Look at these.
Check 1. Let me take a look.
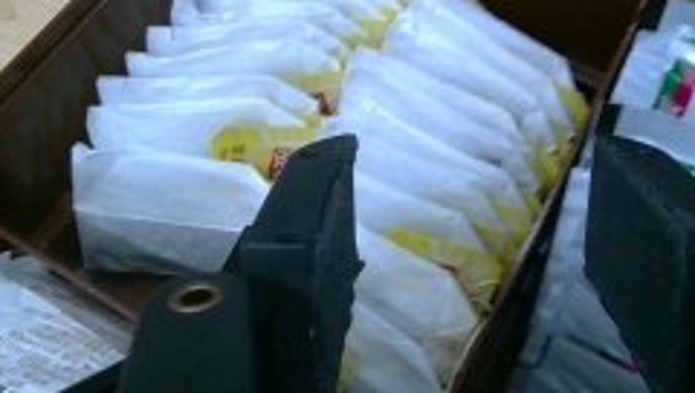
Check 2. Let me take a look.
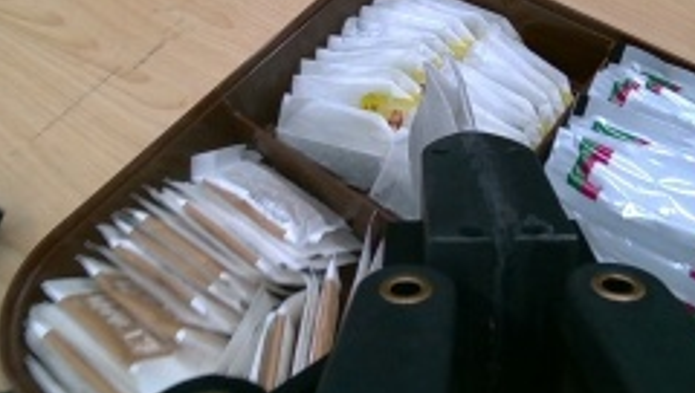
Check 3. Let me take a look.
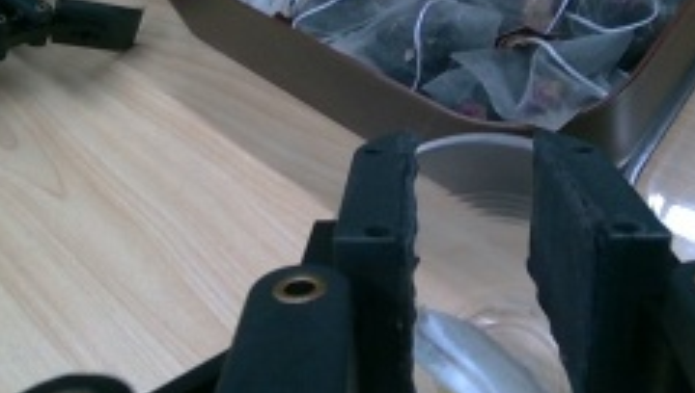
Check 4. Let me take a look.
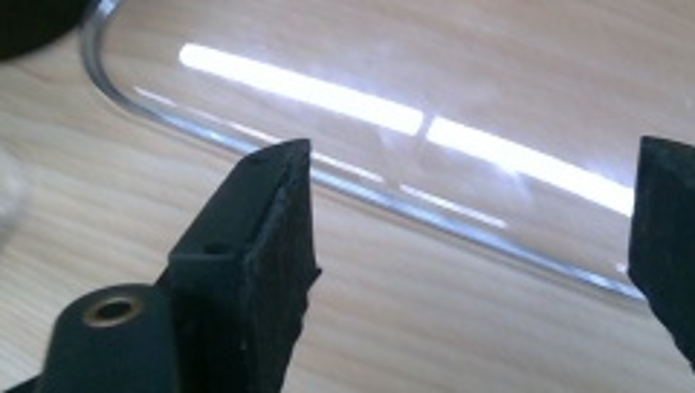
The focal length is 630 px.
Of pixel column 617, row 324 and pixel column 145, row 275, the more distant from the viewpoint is pixel column 145, row 275.
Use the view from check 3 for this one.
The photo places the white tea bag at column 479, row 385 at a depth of 16.6cm.
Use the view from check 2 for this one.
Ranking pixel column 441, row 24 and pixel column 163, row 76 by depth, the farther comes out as pixel column 163, row 76.
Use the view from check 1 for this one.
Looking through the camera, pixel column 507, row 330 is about 13.3cm away.
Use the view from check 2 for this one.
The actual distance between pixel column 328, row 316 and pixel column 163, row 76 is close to 20.5cm.
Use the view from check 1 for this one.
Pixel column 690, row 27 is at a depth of 14.4cm.
